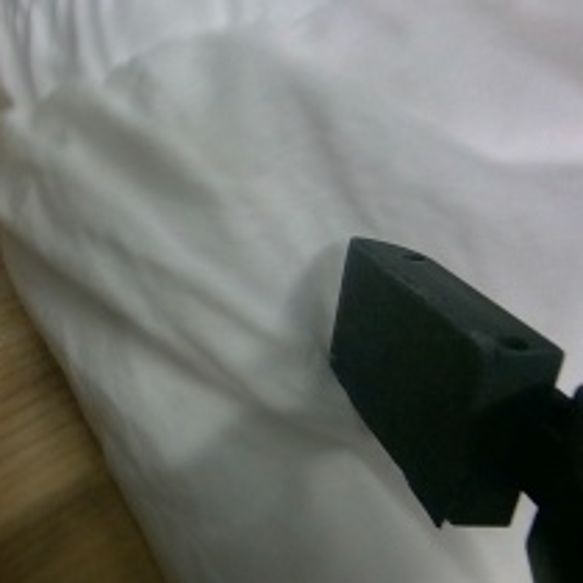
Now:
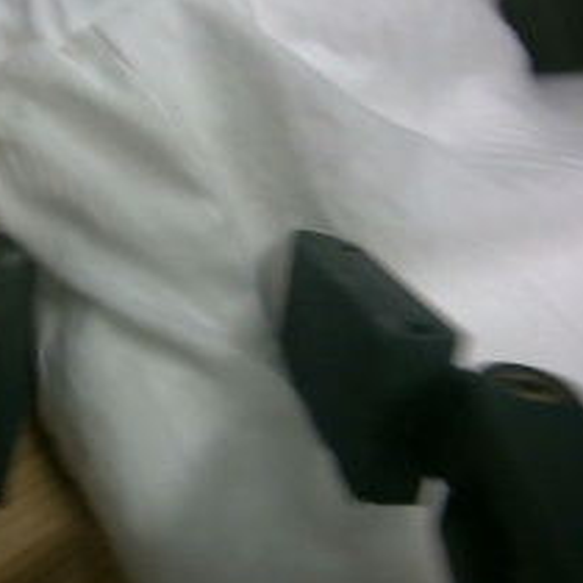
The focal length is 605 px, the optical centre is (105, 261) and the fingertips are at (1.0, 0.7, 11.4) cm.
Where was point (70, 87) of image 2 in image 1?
[110, 117]
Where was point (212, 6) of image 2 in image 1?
[244, 47]
